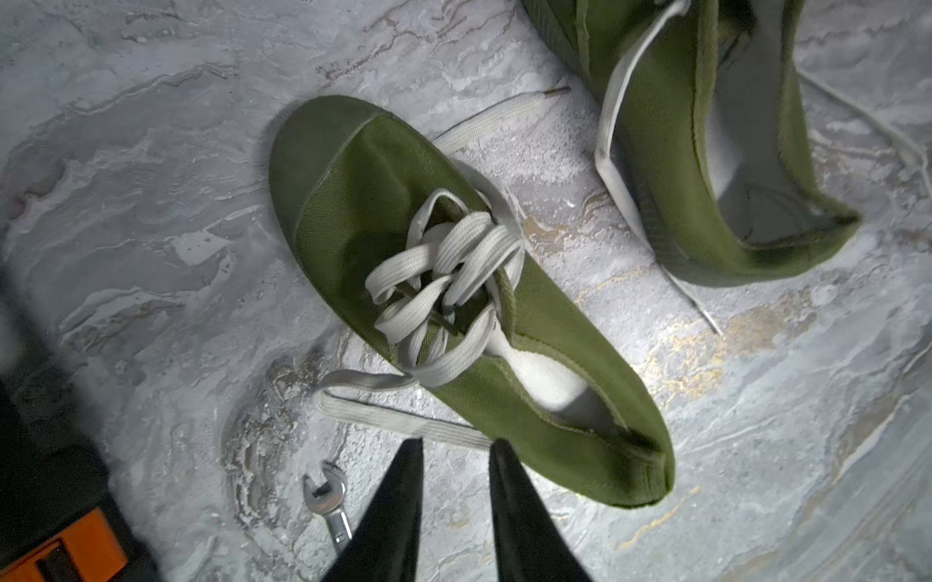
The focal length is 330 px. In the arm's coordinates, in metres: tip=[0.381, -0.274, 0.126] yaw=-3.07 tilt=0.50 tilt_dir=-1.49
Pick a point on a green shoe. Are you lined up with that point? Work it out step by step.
Green shoe: pixel (367, 204)
Where the gripper would land: (459, 379)
Error right in the picture ≈ -0.048 m
Error up in the picture ≈ 0.088 m
Picture right, in the arm's axes = (cos(yaw), sin(yaw)) = (cos(-3.07), sin(-3.07)) = (-0.997, -0.072)
Picture up, in the arm's axes = (-sin(yaw), cos(yaw)) = (0.072, -0.997)
Move = error right × picture right + error up × picture up = -0.048 × (-0.997, -0.072) + 0.088 × (0.072, -0.997) = (0.054, -0.084) m
Goal = tip + move = (0.381, -0.274) + (0.054, -0.084) = (0.435, -0.358) m
Distance to move = √(0.054² + (-0.084)²) = 0.100 m
Lined up (within 0.02 m)? 0.100 ≥ 0.02, so no
